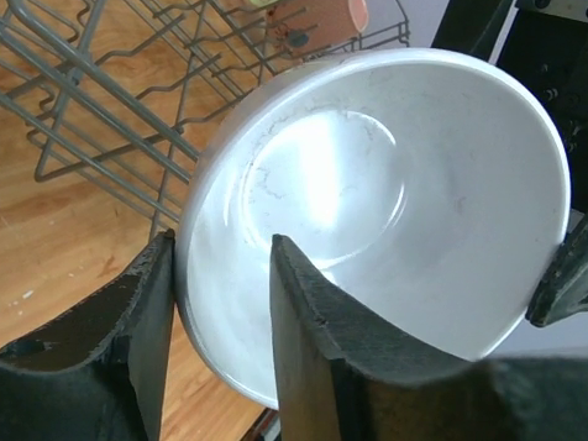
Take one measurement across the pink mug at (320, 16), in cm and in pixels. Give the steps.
Physical size ≈ 11.7 cm
Edges: (269, 35), (364, 1)
Size in pixels = √((364 - 269)² + (35 - 1)²) = 101 px
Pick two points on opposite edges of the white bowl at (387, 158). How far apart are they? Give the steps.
Physical size ≈ 10.8 cm
Edges: (176, 262), (567, 169)
Size in pixels = √((567 - 176)² + (262 - 169)²) = 402 px
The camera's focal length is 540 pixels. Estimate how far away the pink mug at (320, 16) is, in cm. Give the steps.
Distance from the camera = focal length · physical size / size in pixels = 540 · 11.7 / 101 = 62.6 cm
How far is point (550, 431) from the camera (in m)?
0.031
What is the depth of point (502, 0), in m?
0.201
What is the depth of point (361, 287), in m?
0.179
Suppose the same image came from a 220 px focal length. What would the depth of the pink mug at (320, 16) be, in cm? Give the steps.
Distance from the camera = focal length · physical size / size in pixels = 220 · 11.7 / 101 = 25.5 cm
